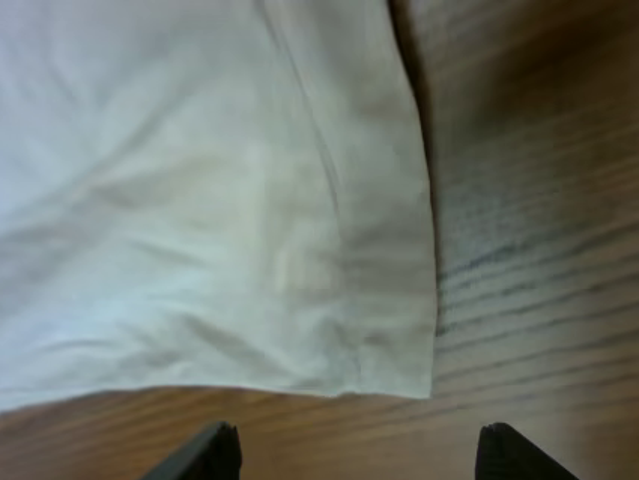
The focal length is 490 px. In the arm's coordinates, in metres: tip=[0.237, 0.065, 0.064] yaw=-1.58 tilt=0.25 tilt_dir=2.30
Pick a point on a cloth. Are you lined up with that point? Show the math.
Cloth: at (155, 208)
Spot straight below the gripper: (401, 246)
Offset right in the picture ~ -0.086 m
Offset up in the picture ~ 0.004 m
Picture right, in the arm's axes = (cos(yaw), sin(yaw)) = (cos(-1.58), sin(-1.58)) = (-0.009, -1.000)
Picture up, in the arm's axes = (-sin(yaw), cos(yaw)) = (1.000, -0.009)
Move = offset right * picture right + offset up * picture up = -0.086 * (-0.009, -1.000) + 0.004 * (1.000, -0.009) = (0.005, 0.086) m
Target = tip + move = (0.237, 0.065) + (0.005, 0.086) = (0.242, 0.151) m
Distance to move = sqrt(0.005**2 + 0.086**2) = 0.086 m
Lined up (within 0.02 m)? 0.086 >= 0.02, so no
